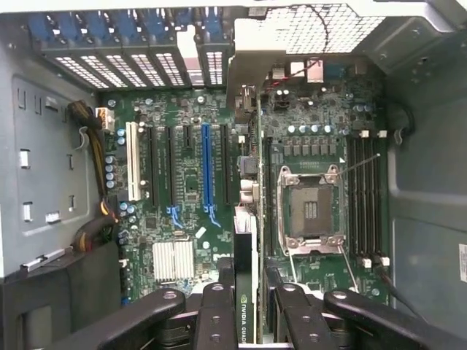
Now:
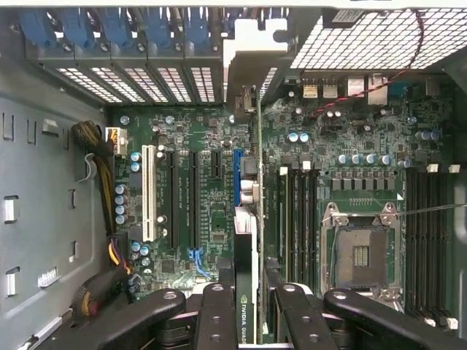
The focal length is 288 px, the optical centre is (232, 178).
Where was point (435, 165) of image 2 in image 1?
[367, 131]
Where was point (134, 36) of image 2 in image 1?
[111, 31]
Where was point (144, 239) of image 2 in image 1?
[130, 199]
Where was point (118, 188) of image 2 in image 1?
[108, 159]
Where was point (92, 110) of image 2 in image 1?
[84, 94]
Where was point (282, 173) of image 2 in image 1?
[240, 141]
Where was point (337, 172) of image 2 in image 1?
[288, 141]
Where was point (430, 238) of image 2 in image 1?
[367, 193]
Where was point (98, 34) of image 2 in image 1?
[85, 30]
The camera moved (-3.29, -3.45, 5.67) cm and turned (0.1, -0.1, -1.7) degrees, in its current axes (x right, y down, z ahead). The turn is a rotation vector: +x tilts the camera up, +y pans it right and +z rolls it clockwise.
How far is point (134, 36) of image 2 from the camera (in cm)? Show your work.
In image 1: (111, 31)
Lens distortion: small
Corrected for the turn = (111, 31) rotated by (-0.1, 0.1, 1.7) degrees = (116, 28)
Parallax in x = 116 - 134 = -18 px
Pixels from centre = 116 - 232 = -116 px
Depth = (focal length × move right - pixels from centre × move ahead) / parallax = (288 × (-3.29) - (-116) × 5.67) / (-18) = (-947.52 - (-657.72)) / (-18) = -289.8 / (-18) = 16.1 cm
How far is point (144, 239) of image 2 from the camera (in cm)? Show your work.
In image 1: (130, 199)
Lens distortion: small
Corrected for the turn = (130, 199) rotated by (-0.1, 0.1, 1.7) degrees = (130, 196)
Parallax in y = 196 - 239 = -43 px
Pixels from centre = 196 - 178 = 18 px
Depth = (focal length × move down - pixels from centre × move ahead) / parallax = (288 × (-3.45) - 18 × 5.67) / (-43) = (-993.6 - 102.06) / (-43) = -1095.66 / (-43) = 25.5 cm
